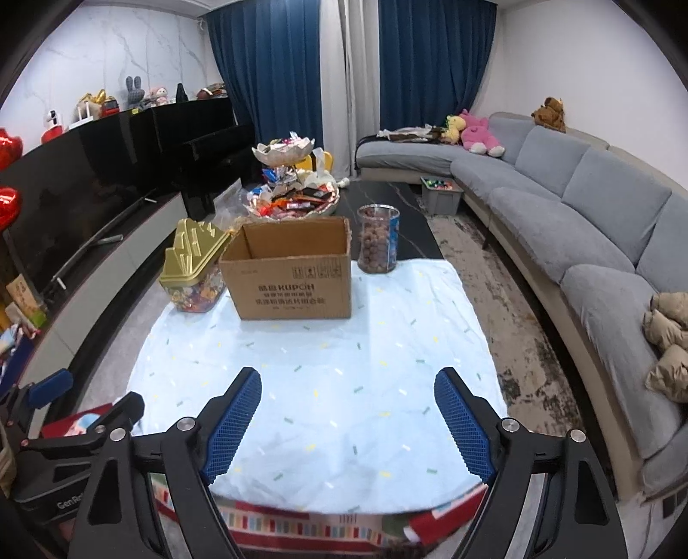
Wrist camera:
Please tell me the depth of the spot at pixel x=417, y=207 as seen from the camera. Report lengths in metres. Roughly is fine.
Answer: About 0.95 m.
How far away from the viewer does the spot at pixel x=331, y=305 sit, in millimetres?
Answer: About 495 mm.
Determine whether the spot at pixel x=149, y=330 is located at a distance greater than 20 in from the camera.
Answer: Yes.
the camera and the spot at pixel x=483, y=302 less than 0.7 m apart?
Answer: No.
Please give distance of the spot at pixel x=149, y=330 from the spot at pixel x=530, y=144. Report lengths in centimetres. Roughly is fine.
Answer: About 283 cm.
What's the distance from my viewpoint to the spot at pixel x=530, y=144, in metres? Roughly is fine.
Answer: About 1.46 m.
